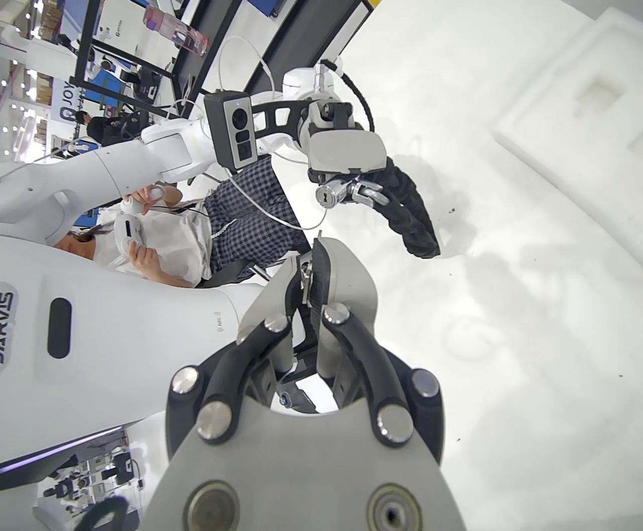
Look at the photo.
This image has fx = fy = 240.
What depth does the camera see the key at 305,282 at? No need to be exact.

~0.11 m

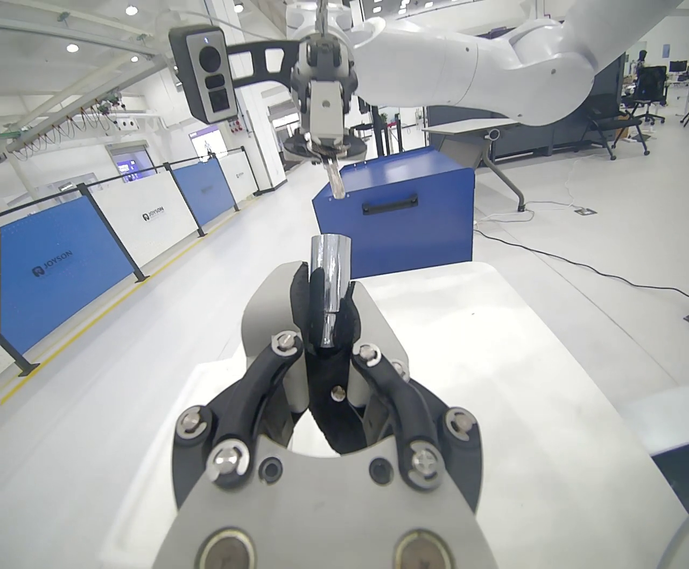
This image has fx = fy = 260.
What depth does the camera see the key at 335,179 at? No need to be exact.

~0.18 m

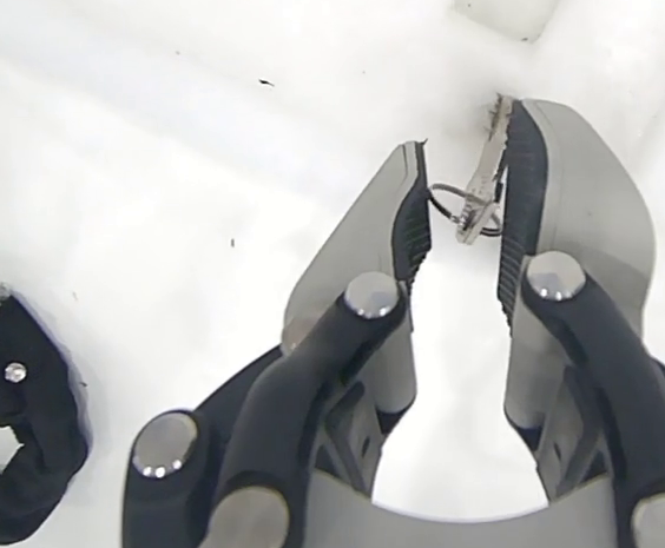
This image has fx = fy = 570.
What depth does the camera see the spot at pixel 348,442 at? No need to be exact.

~0.09 m

